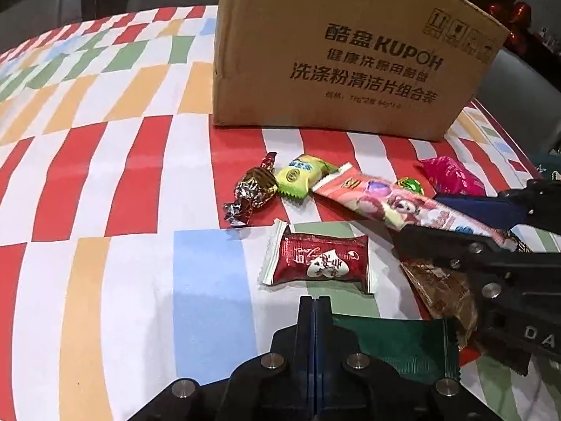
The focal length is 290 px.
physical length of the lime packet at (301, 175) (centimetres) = 3.7
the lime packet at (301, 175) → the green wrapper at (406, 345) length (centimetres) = 11.8
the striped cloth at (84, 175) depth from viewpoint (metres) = 0.150
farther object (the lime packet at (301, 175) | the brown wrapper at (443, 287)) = lime packet
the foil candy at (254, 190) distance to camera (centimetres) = 15.8
